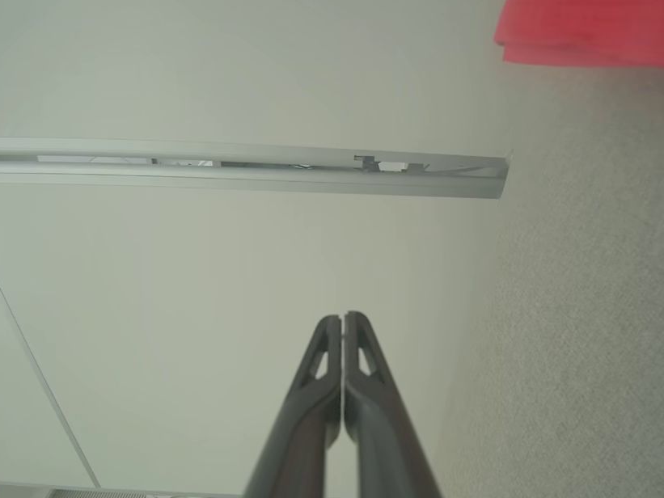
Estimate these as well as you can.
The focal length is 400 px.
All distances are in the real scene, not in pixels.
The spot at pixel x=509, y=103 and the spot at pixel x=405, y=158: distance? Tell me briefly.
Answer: Around 7.0 inches, point to point.
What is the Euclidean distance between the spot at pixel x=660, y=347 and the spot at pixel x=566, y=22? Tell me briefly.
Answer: roughly 5.5 inches
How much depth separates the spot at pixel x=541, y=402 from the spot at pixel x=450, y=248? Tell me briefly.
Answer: Close to 18.4 inches.
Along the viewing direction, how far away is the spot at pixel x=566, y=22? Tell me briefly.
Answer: About 5.9 inches.
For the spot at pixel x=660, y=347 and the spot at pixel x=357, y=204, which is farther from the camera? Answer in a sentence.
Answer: It's the spot at pixel x=357, y=204.
